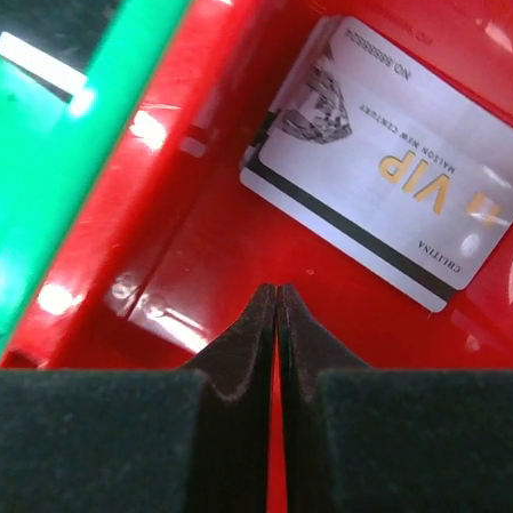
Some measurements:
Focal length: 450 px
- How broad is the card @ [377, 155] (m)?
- 0.087 meters
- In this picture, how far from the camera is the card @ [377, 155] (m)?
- 0.148 meters
